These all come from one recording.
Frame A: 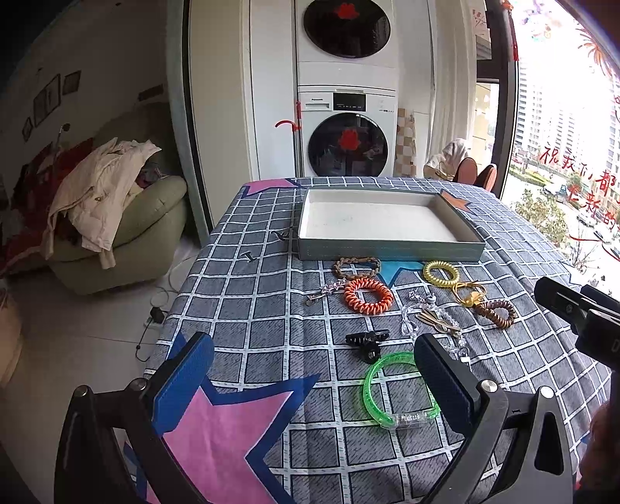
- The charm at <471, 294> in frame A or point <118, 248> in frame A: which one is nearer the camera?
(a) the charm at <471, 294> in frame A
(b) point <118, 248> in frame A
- (a) the charm at <471, 294> in frame A
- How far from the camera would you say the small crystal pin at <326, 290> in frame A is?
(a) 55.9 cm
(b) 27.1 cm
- (b) 27.1 cm
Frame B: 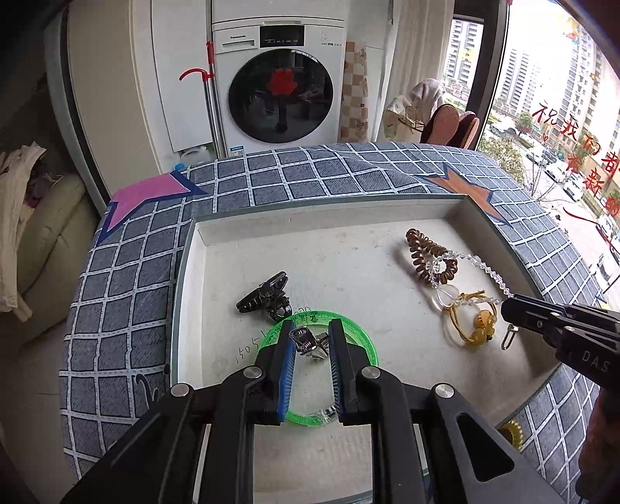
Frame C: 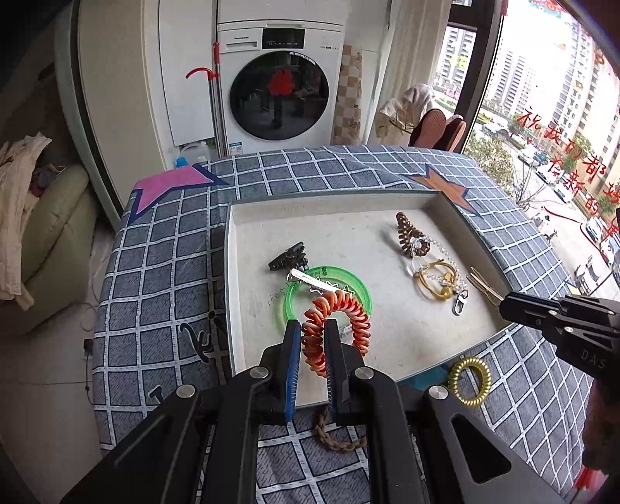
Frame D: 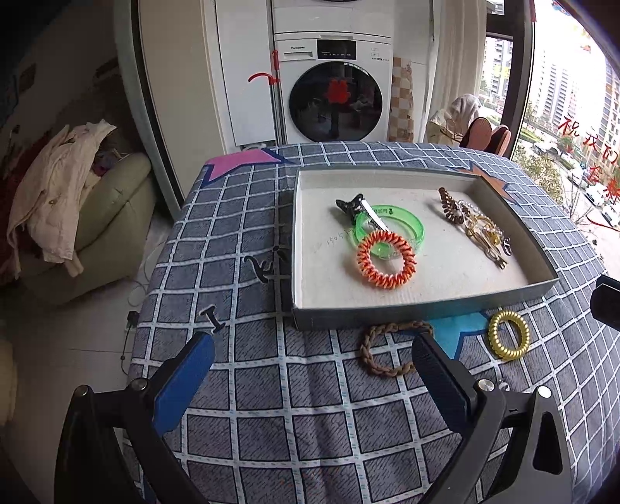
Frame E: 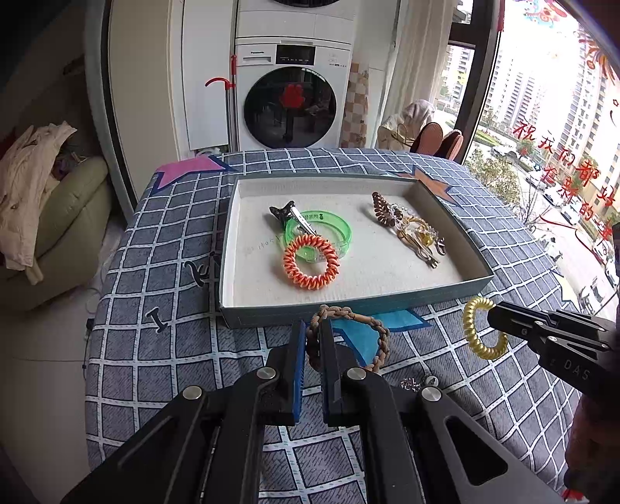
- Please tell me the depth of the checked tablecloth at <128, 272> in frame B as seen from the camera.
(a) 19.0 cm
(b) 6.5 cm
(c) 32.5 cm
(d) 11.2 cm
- (a) 19.0 cm
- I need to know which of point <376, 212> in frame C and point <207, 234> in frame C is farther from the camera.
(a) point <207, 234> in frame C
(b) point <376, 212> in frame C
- (b) point <376, 212> in frame C
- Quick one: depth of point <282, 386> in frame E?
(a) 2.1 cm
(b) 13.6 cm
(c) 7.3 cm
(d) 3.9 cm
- (c) 7.3 cm
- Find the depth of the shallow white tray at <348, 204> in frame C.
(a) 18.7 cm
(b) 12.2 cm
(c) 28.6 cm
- (c) 28.6 cm
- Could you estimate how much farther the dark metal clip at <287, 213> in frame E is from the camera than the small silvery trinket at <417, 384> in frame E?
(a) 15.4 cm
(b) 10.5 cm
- (b) 10.5 cm
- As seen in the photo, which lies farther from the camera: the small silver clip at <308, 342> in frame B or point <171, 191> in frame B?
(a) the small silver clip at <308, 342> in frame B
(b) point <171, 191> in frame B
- (b) point <171, 191> in frame B
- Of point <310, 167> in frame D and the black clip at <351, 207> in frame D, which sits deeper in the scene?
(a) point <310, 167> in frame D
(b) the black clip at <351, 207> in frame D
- (a) point <310, 167> in frame D
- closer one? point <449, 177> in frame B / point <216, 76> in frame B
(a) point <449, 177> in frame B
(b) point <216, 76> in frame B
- (a) point <449, 177> in frame B
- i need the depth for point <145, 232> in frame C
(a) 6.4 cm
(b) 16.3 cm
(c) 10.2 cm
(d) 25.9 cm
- (d) 25.9 cm
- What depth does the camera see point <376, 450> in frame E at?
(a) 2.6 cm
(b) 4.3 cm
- (b) 4.3 cm
